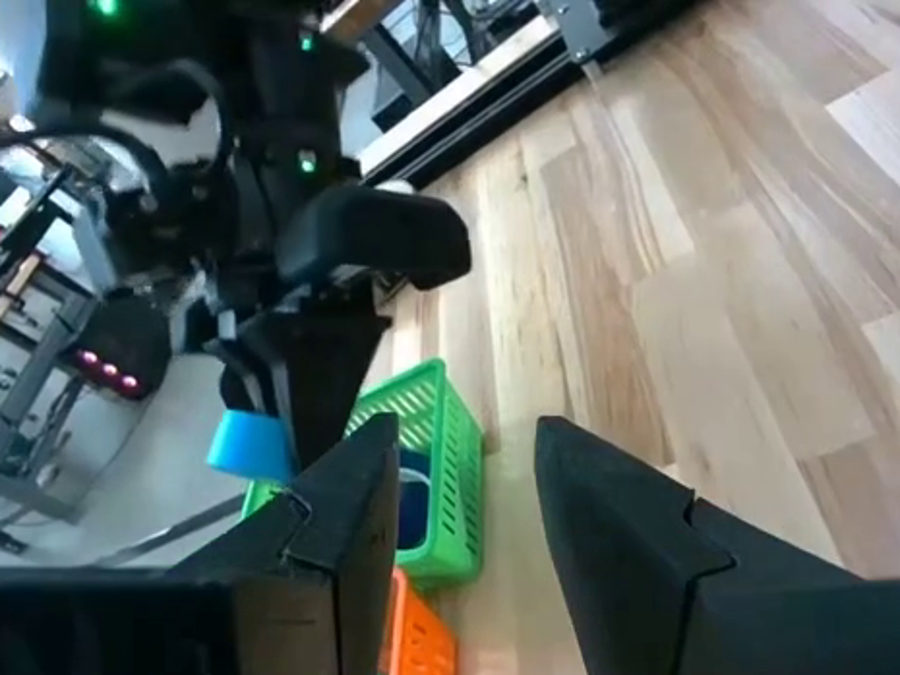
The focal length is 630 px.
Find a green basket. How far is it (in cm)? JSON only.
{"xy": [440, 434], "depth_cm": 31.7}
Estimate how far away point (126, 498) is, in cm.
278.1
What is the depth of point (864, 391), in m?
0.246
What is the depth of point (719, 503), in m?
0.260
